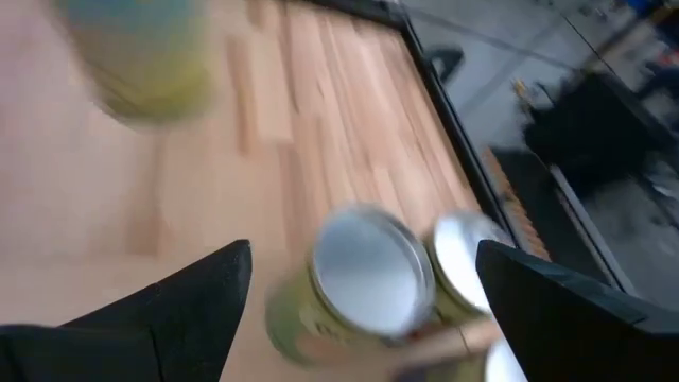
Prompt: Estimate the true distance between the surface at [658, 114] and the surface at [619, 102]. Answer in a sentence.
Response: The real-world distance between the surface at [658, 114] and the surface at [619, 102] is approximately 0.5 metres.

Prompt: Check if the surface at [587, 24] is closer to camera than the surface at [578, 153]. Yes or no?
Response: no

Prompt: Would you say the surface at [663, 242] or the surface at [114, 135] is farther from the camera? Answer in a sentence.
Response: When the surface at [663, 242] and the surface at [114, 135] are compared by camera distance, the farther is the surface at [663, 242].

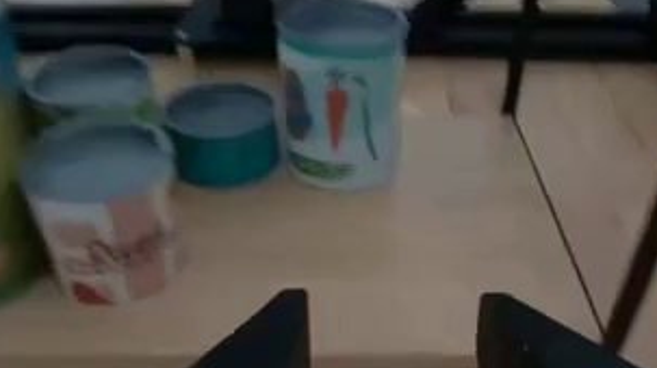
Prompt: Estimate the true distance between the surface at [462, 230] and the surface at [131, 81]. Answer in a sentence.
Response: The real-world distance between the surface at [462, 230] and the surface at [131, 81] is approximately 0.2 metres.

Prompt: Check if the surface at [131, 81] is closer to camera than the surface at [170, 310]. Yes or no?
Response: no

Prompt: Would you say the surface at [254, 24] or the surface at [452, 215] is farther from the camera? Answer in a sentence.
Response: When the surface at [254, 24] and the surface at [452, 215] are compared by camera distance, the farther is the surface at [254, 24].

